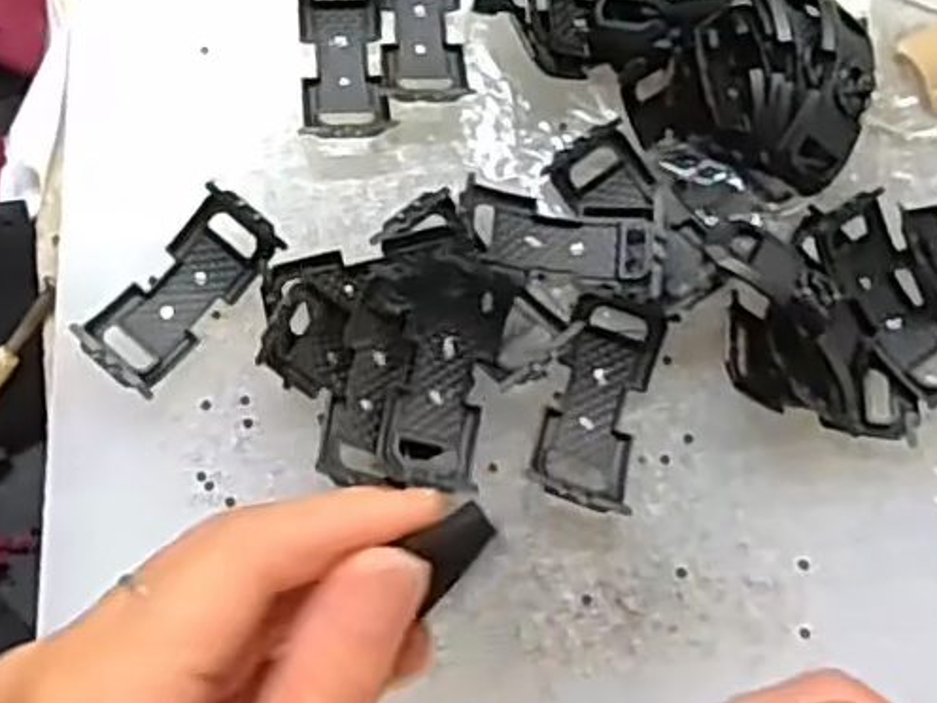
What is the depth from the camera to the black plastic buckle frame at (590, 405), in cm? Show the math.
Edge pixels: (620, 299), (574, 505)
True span across the view ≈ 5.7 cm
Apparent span = √((620 − 574)² + (505 − 299)²) = 211 px
Focal length ≈ 1120 px
Distance from the camera = focal length × true span / apparent span = 1120 × 5.7 / 211 = 30.3 cm
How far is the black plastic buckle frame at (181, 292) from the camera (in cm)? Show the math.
Edge pixels: (254, 209), (103, 371)
True span across the view ≈ 6.1 cm
Apparent span = √((254 − 103)² + (371 − 209)²) = 221 px
Distance from the camera = focal length × true span / apparent span = 1120 × 6.1 / 221 = 30.9 cm
